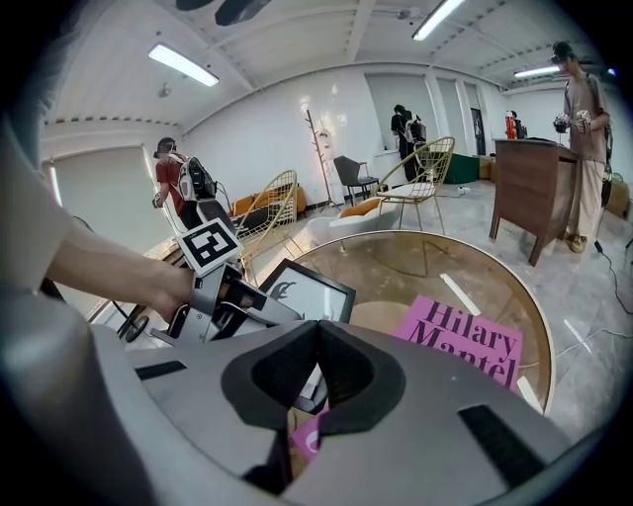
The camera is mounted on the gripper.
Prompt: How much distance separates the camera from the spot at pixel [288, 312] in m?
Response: 0.17

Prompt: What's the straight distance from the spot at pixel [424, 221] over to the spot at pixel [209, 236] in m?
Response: 1.72

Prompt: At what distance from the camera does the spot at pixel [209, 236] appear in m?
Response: 0.16

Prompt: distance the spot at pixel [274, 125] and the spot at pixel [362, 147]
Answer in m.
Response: 1.81

